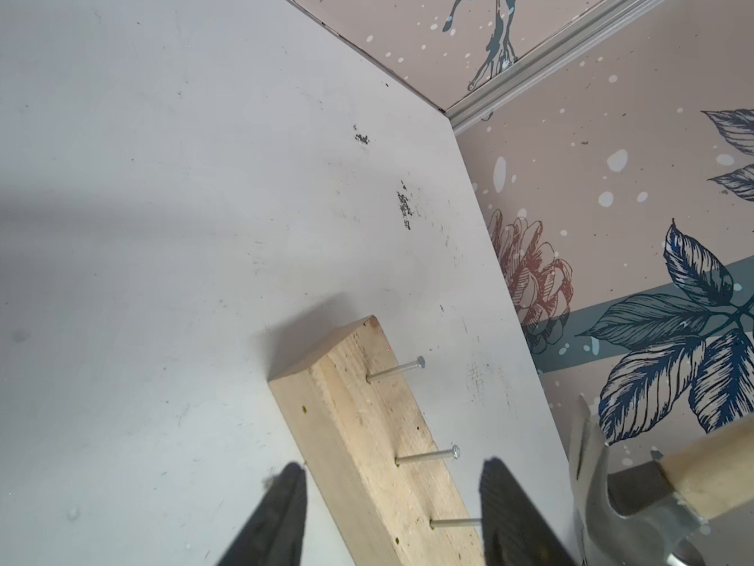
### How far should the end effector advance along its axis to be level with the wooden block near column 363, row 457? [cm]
About 8.9 cm along the axis.

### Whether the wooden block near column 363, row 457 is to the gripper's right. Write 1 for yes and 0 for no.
0

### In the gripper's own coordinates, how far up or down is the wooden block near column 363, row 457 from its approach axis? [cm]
It's 11.0 cm down.

